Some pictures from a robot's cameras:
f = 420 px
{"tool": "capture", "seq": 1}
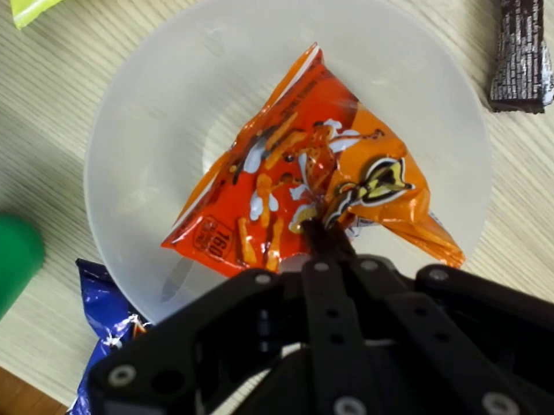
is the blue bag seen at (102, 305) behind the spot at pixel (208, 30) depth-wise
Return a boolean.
True

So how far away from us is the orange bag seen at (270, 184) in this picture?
~16.8 cm

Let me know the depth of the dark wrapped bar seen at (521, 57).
~25.1 cm

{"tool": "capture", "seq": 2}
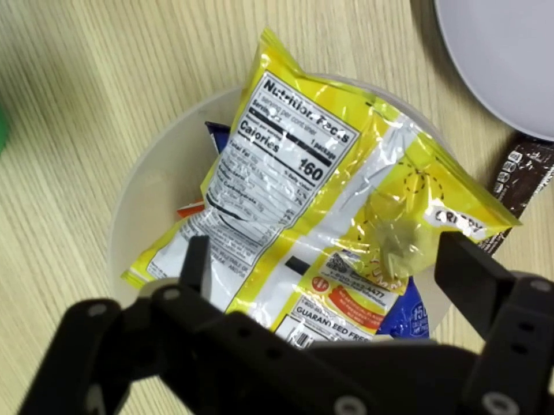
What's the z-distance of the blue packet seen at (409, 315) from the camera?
~24.5 cm

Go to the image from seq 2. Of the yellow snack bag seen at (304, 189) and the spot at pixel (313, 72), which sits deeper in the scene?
The spot at pixel (313, 72)

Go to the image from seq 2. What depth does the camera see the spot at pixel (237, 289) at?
~20.1 cm

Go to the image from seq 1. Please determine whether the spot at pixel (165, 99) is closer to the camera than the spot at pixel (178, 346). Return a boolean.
False

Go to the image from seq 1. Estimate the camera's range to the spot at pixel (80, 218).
~29.8 cm

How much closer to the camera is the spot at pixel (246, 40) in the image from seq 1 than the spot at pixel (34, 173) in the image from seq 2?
4.8 cm

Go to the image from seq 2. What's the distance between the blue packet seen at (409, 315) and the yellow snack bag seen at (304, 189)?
~11.2 cm

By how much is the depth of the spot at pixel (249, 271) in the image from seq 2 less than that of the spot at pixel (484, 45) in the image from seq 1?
7.4 cm

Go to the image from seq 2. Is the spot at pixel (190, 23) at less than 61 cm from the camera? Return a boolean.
True

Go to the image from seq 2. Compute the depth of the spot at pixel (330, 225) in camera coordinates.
~18.8 cm

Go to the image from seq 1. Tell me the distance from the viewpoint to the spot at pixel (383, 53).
~21.3 cm

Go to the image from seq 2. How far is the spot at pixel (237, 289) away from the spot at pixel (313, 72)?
~16.0 cm

